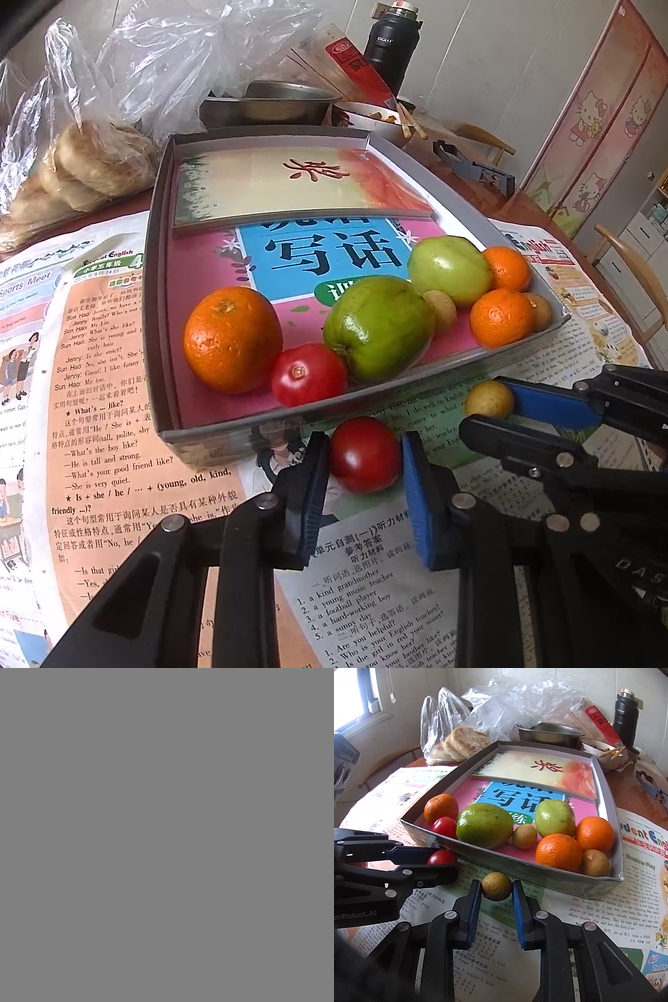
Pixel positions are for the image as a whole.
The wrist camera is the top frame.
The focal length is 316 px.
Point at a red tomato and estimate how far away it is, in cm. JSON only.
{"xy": [364, 454], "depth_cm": 10.9}
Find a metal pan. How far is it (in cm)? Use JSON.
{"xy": [273, 101], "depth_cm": 22.8}
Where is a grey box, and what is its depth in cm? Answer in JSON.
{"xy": [157, 287], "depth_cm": 12.4}
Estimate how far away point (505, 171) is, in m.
1.30
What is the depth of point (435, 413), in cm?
15.3
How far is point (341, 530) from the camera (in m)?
0.11
